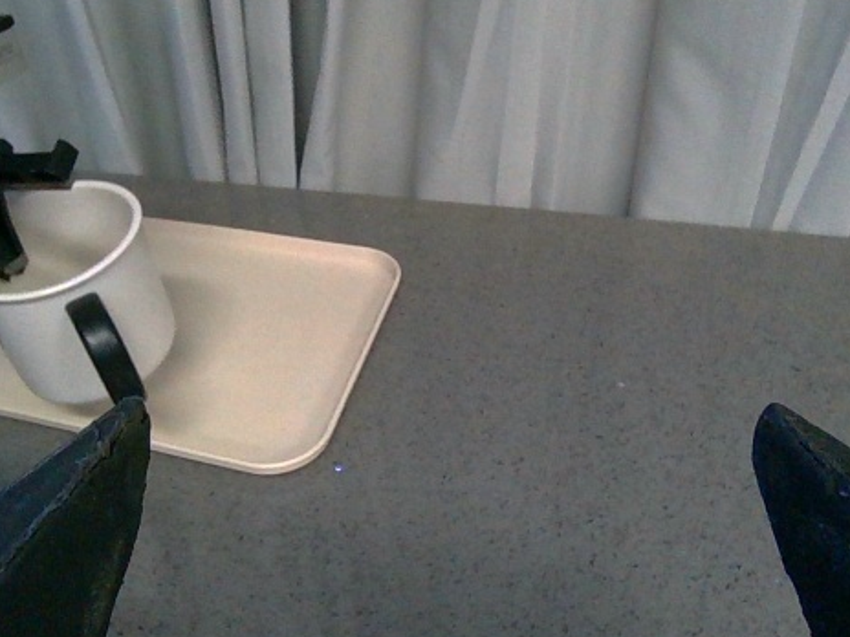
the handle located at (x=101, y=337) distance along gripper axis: 8.2 in
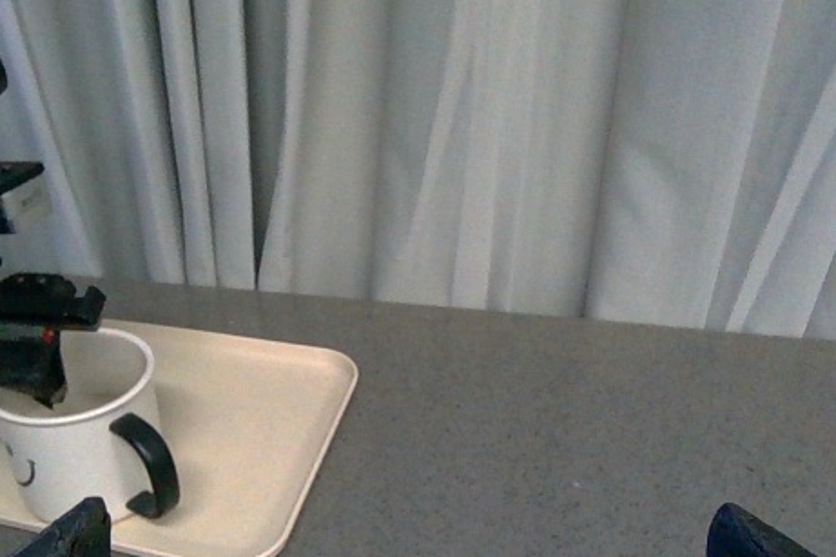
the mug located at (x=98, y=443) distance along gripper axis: 9.8 in
